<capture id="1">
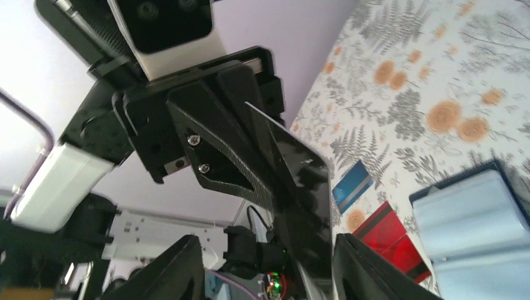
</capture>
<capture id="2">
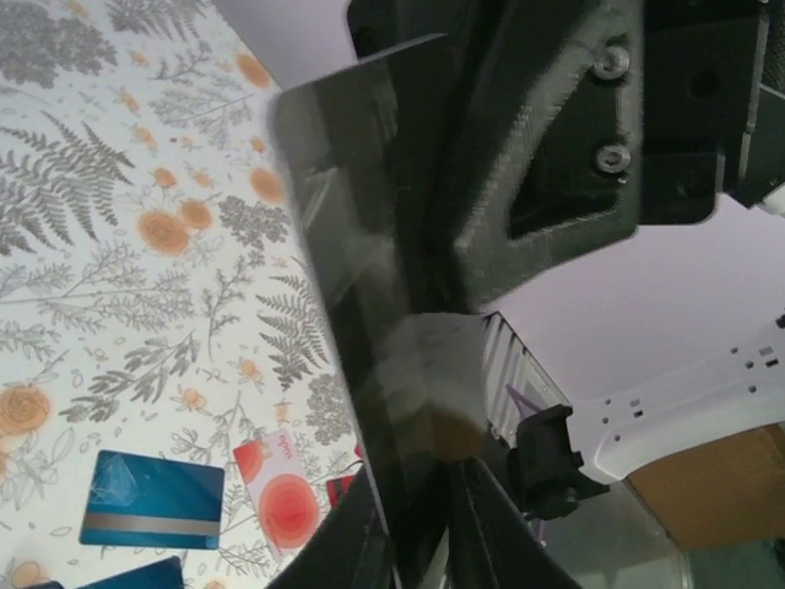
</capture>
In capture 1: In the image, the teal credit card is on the right.
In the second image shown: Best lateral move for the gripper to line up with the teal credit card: left.
